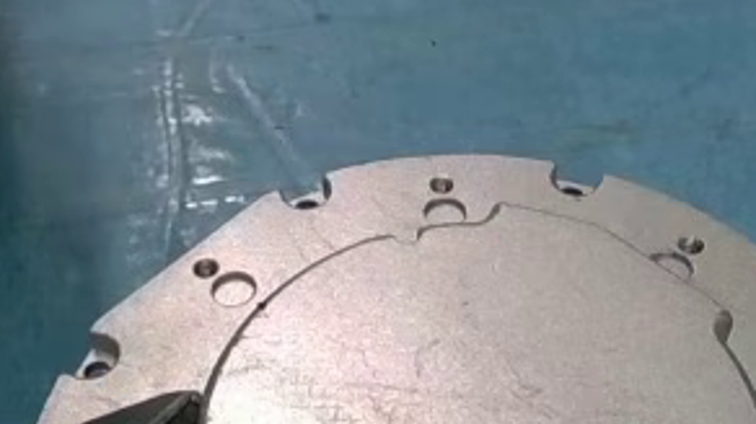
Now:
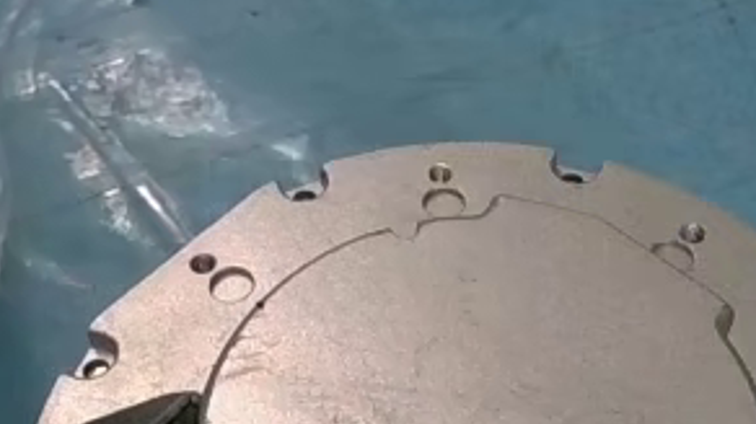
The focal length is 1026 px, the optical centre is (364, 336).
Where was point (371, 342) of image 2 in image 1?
moved
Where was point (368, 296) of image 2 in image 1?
moved
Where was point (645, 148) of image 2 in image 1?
out of view
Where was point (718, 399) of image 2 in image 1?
moved
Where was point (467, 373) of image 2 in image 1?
moved
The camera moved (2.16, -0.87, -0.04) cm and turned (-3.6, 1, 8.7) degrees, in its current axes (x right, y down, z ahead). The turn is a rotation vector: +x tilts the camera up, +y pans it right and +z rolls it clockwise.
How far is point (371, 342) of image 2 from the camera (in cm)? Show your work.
Match in image 1: it moved, so can't triangulate
Depth: about 10.2 cm
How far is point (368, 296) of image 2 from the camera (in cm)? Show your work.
Match in image 1: it moved, so can't triangulate
Depth: about 10.6 cm
